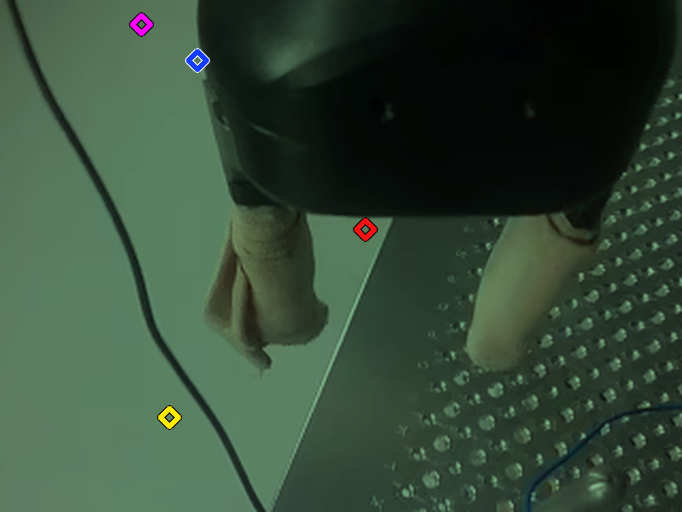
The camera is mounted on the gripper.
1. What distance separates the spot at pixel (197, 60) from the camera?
19.8 inches
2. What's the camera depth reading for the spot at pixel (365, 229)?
16.8 inches
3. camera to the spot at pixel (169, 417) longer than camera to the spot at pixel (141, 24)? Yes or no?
no
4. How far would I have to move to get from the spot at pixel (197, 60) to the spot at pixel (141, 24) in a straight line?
2.4 inches
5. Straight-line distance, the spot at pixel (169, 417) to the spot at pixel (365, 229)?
6.6 inches
